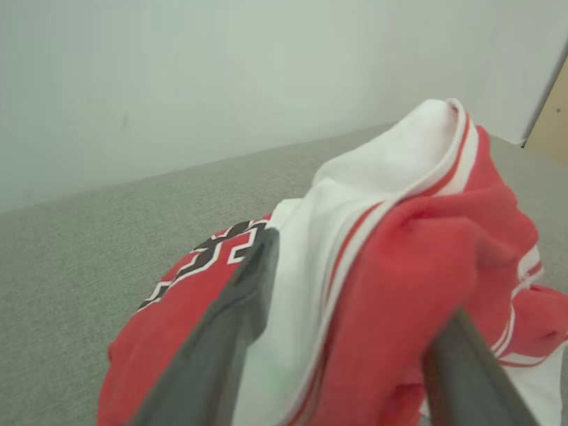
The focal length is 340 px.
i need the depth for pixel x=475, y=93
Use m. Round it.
0.81m
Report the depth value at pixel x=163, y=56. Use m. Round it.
0.43m
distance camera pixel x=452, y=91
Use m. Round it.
0.76m
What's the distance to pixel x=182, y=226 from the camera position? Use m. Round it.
0.27m
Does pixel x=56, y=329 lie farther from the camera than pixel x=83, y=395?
Yes
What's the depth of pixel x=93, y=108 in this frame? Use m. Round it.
0.42m
